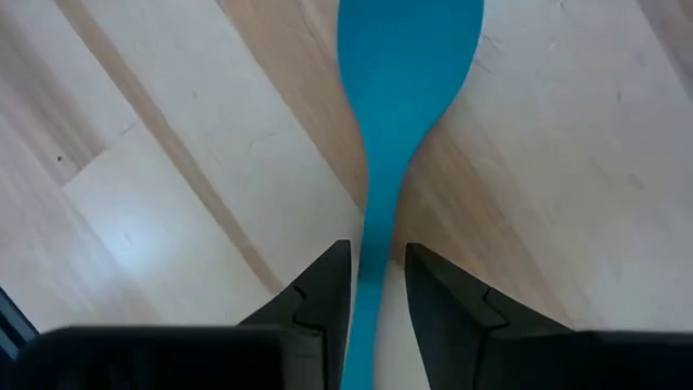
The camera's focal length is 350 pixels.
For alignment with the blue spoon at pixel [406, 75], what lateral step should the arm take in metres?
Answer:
right by 0.005 meters
